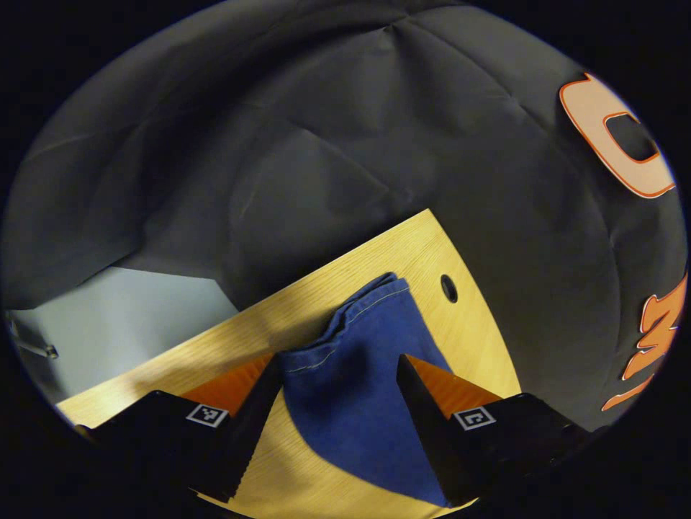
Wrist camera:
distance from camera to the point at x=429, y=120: 343 mm
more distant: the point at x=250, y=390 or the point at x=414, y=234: the point at x=414, y=234
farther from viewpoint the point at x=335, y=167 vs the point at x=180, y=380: the point at x=335, y=167
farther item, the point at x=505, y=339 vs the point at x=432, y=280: the point at x=505, y=339
